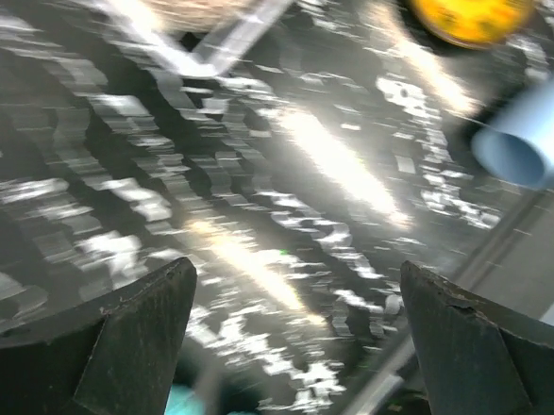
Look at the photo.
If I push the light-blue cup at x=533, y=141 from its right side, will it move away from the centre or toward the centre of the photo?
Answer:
Toward the centre
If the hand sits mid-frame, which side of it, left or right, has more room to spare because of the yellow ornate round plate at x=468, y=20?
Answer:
Left
